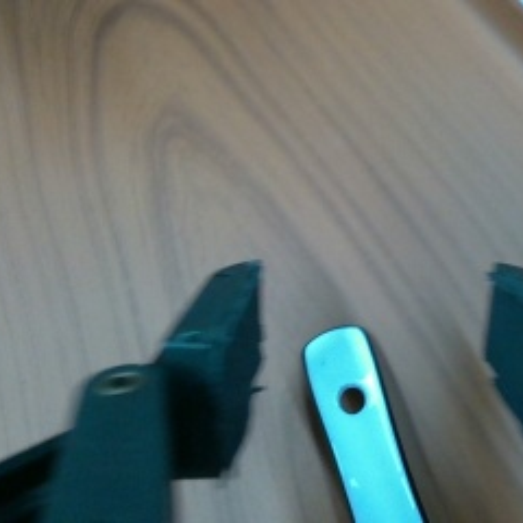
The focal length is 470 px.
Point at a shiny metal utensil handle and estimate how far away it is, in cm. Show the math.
Location: (358, 434)
Edges: (328, 441), (390, 422)
Apparent span = √((390 − 328)² + (441 − 422)²) = 65 px
True span ≈ 1.4 cm
Distance = focal length × true span ÷ apparent span = 470 × 1.4 ÷ 65 = 10.1 cm
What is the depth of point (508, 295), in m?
0.086
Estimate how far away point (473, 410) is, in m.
0.112
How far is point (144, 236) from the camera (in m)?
0.142
